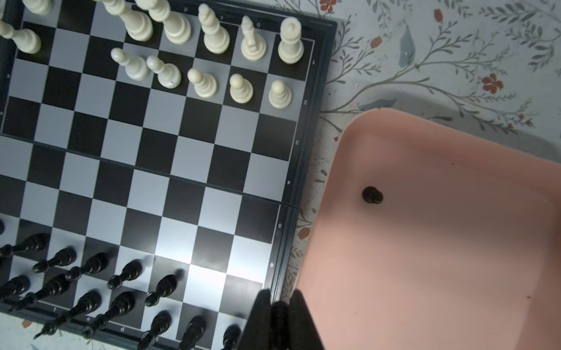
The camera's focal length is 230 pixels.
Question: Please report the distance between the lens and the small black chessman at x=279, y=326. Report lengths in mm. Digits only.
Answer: 84

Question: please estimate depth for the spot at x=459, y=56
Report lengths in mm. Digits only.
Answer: 173

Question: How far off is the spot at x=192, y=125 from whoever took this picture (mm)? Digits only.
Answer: 164

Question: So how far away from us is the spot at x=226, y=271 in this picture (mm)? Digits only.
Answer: 164

